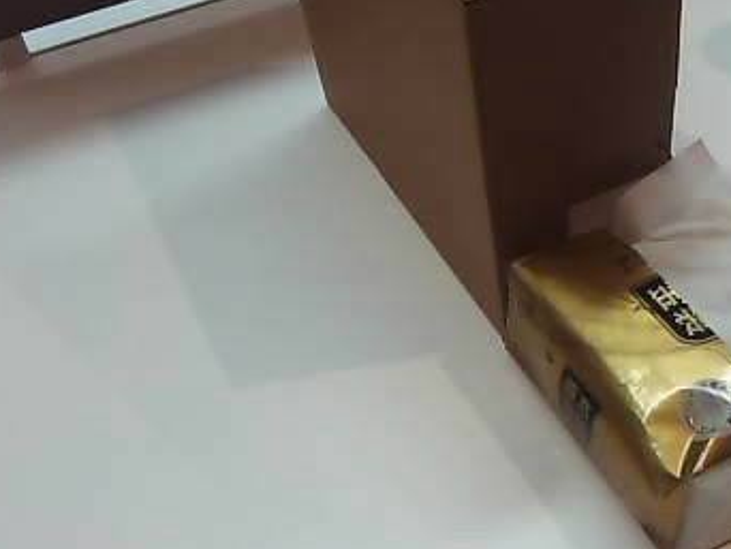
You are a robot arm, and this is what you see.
closer to viewer the tissue pack at column 702, row 391 vs the point at column 402, row 69 - The tissue pack at column 702, row 391
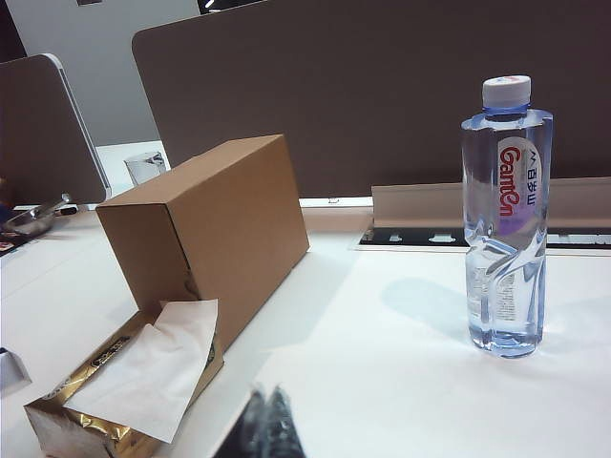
closer to viewer the cardboard box at column 205, row 225 vs the tissue pack at column 125, row 391 - The tissue pack
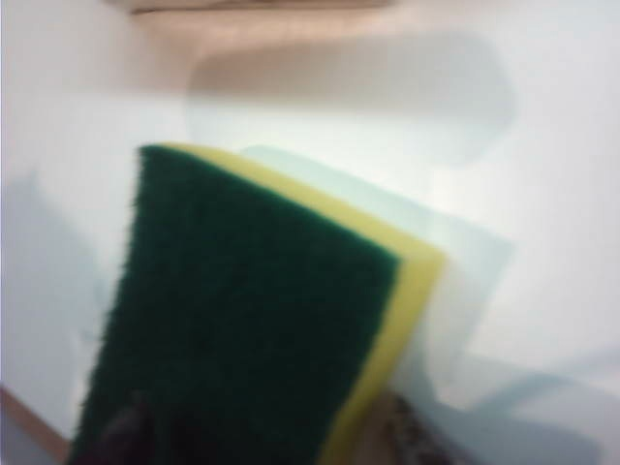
closer to viewer the point at column 112, row 102 vs the point at column 459, row 325 - The point at column 459, row 325
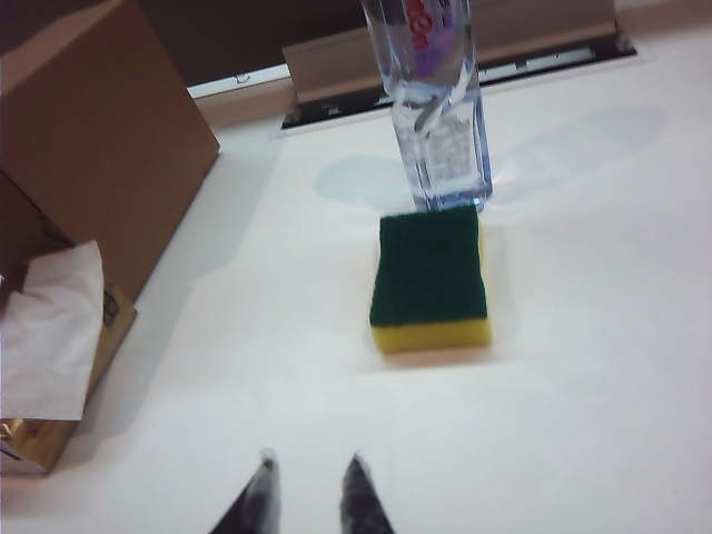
closer to viewer the point at column 225, row 114 vs the point at column 290, row 421 - The point at column 290, row 421
